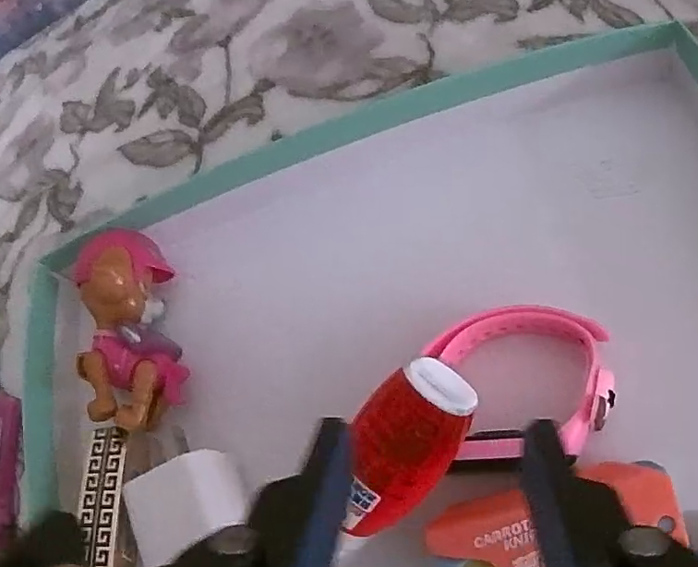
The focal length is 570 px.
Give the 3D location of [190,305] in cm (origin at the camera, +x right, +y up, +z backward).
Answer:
(-6.5, -0.9, -22.5)

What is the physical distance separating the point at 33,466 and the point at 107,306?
76 millimetres

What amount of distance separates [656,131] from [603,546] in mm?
165

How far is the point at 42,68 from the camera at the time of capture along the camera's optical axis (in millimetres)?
376

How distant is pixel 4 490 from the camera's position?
8.98 inches

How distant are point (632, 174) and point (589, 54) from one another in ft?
0.154

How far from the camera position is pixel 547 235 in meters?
0.183

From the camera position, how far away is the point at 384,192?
0.211 metres

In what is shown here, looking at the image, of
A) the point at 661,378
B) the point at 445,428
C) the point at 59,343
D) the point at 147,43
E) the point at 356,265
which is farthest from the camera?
the point at 147,43

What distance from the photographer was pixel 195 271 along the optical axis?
23.0 centimetres

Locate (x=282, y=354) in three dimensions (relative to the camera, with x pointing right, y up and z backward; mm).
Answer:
(-24, -25, -203)

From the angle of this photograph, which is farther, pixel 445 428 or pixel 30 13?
pixel 30 13

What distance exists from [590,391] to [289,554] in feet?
0.335

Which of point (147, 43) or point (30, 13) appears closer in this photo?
point (147, 43)

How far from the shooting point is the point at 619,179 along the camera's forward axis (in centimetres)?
18.0

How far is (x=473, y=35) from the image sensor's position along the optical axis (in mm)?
231

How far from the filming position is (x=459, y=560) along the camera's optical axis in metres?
0.138

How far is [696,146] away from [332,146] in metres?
0.136

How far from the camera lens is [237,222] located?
23.0 cm

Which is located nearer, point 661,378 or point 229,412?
point 661,378

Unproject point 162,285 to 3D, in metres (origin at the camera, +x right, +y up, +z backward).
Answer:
(-0.080, -0.001, -0.234)

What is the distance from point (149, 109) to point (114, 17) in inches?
5.28

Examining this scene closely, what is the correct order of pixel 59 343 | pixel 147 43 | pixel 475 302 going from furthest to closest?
pixel 147 43, pixel 59 343, pixel 475 302
